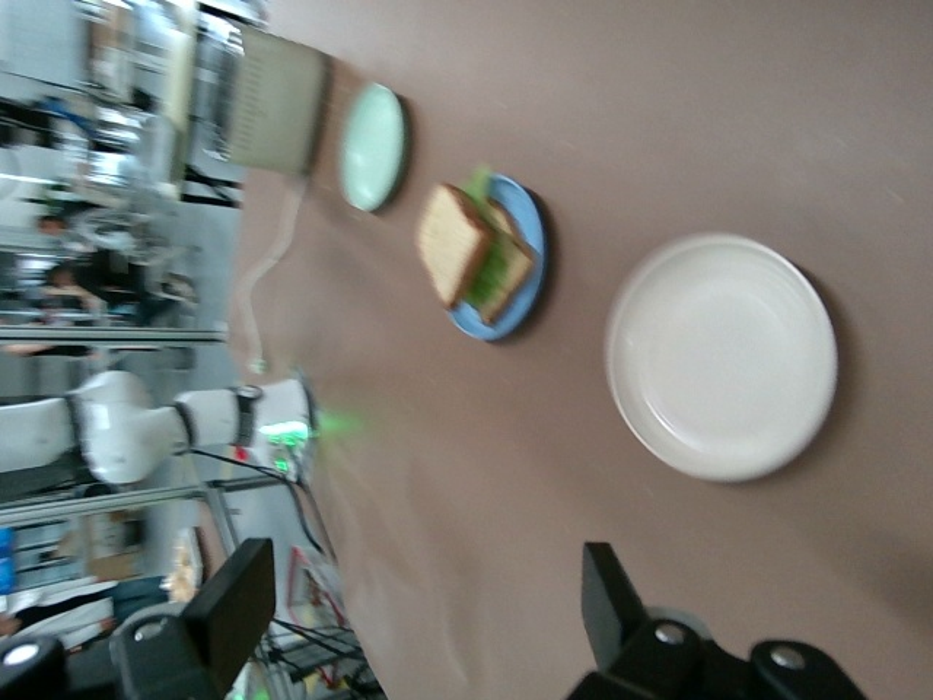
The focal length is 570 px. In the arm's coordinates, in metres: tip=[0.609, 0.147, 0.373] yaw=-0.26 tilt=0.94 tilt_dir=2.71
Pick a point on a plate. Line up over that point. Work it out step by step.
Plate: at (720, 343)
Going straight down, the gripper lands at: (880, 439)
Offset right in the picture ≈ -0.116 m
Offset up in the picture ≈ 0.071 m
Picture right, in the arm's axes = (cos(yaw), sin(yaw)) = (cos(-0.26), sin(-0.26)) = (0.966, -0.257)
Picture up, in the arm's axes = (-sin(yaw), cos(yaw)) = (0.257, 0.966)
Move = offset right × picture right + offset up × picture up = -0.116 × (0.966, -0.257) + 0.071 × (0.257, 0.966) = (-0.094, 0.098) m
Target = tip + move = (0.609, 0.147) + (-0.094, 0.098) = (0.515, 0.245) m
Distance to move = √((-0.094)² + 0.098²) = 0.136 m
Lined up already (within 0.02 m)? 0.136 ≥ 0.02, so no
